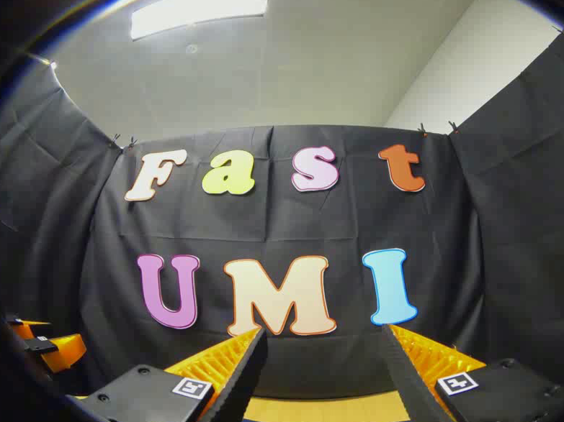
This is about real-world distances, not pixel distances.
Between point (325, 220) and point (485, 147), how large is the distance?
33.95 inches

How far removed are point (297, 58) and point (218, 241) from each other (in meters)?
1.678

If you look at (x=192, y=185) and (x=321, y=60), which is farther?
(x=321, y=60)

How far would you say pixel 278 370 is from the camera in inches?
22.34

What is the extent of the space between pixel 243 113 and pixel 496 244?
226.8 cm

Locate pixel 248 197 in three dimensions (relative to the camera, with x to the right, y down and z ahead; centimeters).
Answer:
(-12.3, -5.7, 84.0)

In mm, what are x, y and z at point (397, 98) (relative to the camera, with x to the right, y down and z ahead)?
(1076, -1306, 1818)

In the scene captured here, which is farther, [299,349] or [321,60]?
[321,60]

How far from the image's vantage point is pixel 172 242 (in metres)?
0.766

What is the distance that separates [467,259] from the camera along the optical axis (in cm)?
68.1

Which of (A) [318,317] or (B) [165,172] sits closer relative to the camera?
(A) [318,317]

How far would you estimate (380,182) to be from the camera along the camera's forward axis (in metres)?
0.864

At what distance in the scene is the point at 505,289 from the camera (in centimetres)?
50.8

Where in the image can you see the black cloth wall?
[547, 249]

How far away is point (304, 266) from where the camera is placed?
28.43 inches

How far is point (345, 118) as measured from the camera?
215.9 centimetres

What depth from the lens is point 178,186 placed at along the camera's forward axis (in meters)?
0.874

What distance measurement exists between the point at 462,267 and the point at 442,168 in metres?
0.540
